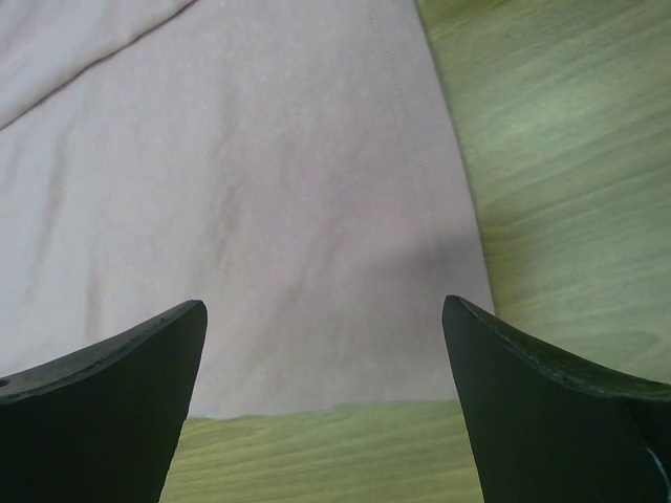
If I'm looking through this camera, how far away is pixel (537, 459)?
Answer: Approx. 8.1 centimetres
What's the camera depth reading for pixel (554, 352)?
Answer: Approx. 9.2 centimetres
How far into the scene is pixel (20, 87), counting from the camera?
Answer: Approx. 29.0 centimetres
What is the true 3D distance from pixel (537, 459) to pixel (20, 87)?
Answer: Approx. 37.2 centimetres
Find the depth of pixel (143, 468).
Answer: Approx. 10.1 centimetres
